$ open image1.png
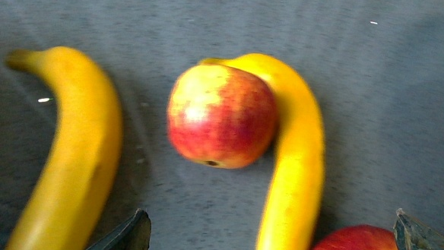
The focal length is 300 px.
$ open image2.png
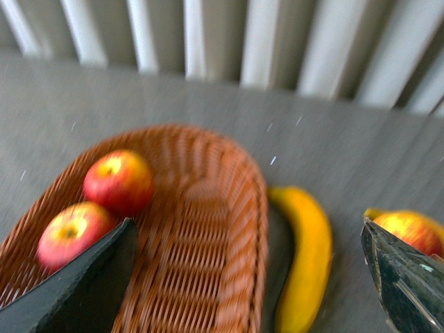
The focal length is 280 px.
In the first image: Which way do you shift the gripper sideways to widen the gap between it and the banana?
right
